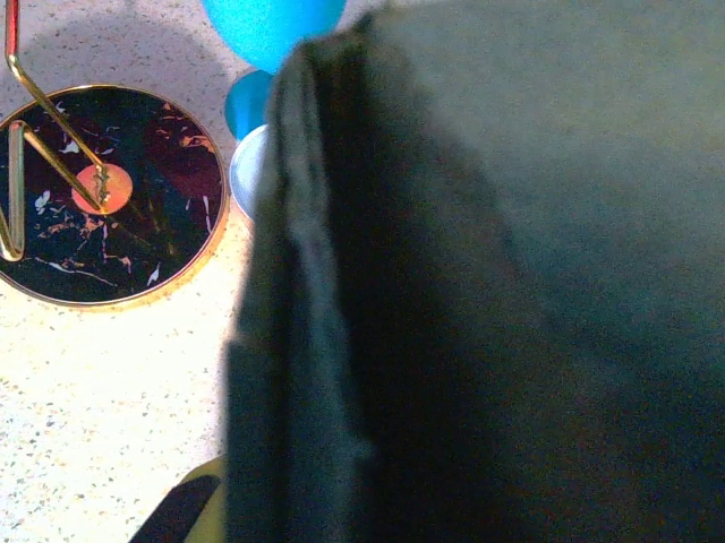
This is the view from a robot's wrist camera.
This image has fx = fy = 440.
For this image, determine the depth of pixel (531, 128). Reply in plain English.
In this image, the depth of pixel (531, 128) is roughly 213 millimetres.
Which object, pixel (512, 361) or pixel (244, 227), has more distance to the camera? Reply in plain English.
Looking at pixel (512, 361) and pixel (244, 227), the one further back is pixel (244, 227).
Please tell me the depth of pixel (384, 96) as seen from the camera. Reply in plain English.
The camera depth at pixel (384, 96) is 203 millimetres.
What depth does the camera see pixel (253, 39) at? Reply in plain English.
The camera is separated from pixel (253, 39) by 219 millimetres.
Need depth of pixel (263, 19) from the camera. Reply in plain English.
From where the picture was taken, pixel (263, 19) is about 205 millimetres away.
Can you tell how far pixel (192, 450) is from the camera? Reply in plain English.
The distance from the camera to pixel (192, 450) is 273 millimetres.
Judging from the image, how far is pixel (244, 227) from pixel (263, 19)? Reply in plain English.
Taking depth into account, pixel (244, 227) and pixel (263, 19) are 144 millimetres apart.
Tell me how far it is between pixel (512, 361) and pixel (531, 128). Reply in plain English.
Measured point to point, pixel (512, 361) and pixel (531, 128) are 112 millimetres apart.
